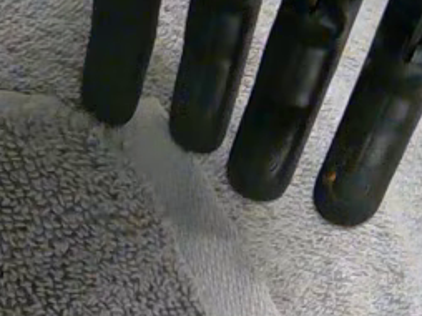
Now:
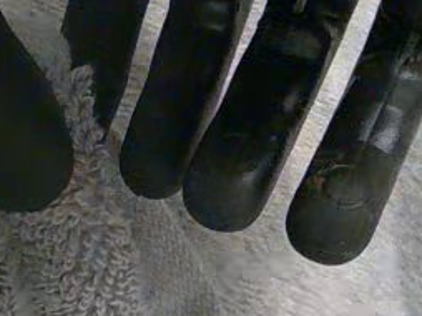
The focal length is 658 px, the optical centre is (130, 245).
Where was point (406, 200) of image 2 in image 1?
out of view
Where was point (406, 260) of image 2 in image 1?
out of view
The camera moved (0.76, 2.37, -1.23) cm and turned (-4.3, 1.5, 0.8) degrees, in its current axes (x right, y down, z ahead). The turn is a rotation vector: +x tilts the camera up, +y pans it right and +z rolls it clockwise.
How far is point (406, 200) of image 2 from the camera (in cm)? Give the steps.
Match in image 1: out of view, so can't triangulate
Estimated depth: about 23.4 cm
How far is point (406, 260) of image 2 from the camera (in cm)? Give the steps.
Match in image 1: out of view, so can't triangulate
Estimated depth: about 22.4 cm
